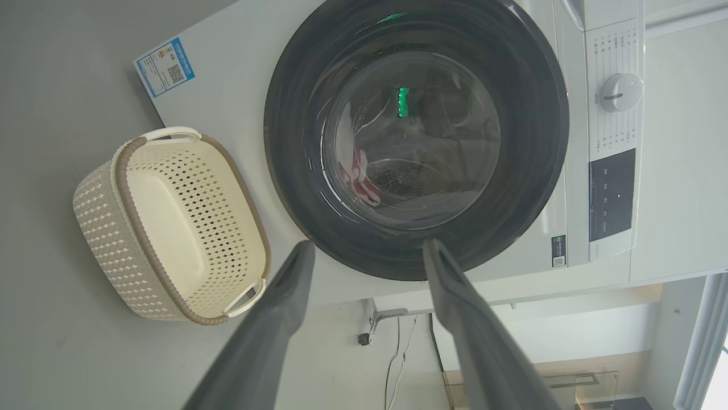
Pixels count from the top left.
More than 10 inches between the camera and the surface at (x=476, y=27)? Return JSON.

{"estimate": true}

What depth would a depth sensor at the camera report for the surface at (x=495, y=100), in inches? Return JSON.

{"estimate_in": 16.9}

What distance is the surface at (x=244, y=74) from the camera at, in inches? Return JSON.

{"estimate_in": 17.3}

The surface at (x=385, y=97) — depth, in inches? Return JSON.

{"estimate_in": 19.2}

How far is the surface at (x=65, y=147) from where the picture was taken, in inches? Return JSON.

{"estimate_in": 15.8}

